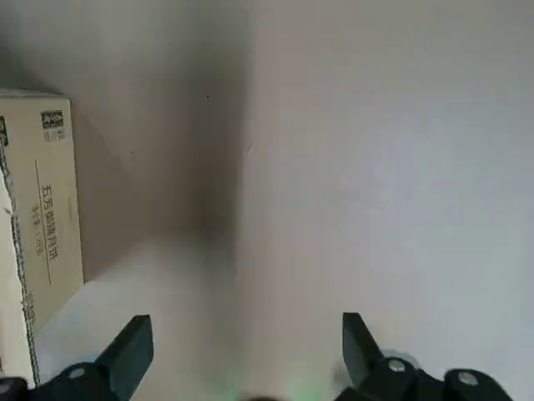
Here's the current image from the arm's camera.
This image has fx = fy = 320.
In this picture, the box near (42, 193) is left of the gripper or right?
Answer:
left
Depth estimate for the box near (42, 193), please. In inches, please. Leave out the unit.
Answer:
18
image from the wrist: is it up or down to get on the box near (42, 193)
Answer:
up
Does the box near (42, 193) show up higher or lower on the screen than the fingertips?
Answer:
higher
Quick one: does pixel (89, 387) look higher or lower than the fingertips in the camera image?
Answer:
lower
